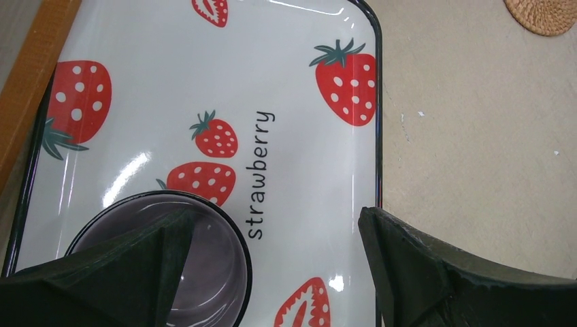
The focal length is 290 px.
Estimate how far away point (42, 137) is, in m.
0.207
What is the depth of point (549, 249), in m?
0.292
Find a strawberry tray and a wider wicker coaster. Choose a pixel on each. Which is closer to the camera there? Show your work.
Strawberry tray: pixel (221, 88), depth ≈ 25.0 cm
Wider wicker coaster: pixel (546, 16), depth ≈ 33.7 cm
Depths: 25.0 < 33.7
Answer: strawberry tray
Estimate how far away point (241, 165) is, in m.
0.243
